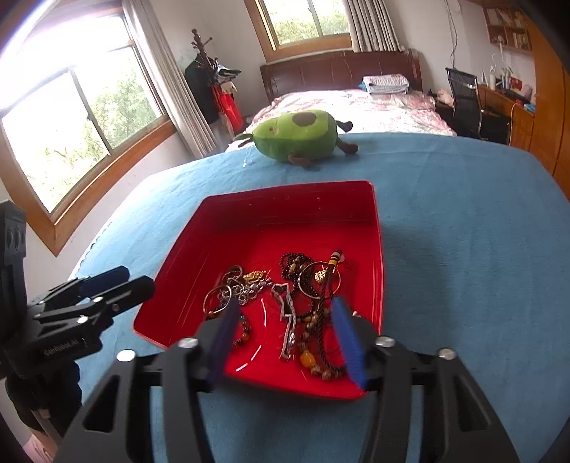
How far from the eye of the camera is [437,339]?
0.162 metres

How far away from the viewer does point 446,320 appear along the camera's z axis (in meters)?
0.171

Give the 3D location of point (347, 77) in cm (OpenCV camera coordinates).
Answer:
(69.3, -172.9, 195.9)

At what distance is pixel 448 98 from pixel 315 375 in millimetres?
2670

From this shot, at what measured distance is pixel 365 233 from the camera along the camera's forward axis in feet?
0.933

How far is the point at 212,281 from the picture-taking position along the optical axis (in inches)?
11.80

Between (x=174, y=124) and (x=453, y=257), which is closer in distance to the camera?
(x=453, y=257)

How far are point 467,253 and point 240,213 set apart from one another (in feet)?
1.101

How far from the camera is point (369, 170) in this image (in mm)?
381

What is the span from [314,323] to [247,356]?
0.083 meters

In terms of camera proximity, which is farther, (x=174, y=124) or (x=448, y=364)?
(x=174, y=124)

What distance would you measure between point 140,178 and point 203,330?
1.813 meters

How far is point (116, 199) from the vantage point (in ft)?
4.116

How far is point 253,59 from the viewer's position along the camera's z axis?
2.068 metres

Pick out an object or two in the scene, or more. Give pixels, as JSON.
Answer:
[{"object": "watch band", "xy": [290, 321]}, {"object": "dark tasselled cord", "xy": [327, 286]}, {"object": "big window", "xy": [78, 125]}]

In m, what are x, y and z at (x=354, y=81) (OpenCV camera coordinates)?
(0.769, -1.688, 1.968)

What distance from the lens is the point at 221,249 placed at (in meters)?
0.341

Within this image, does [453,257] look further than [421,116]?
No
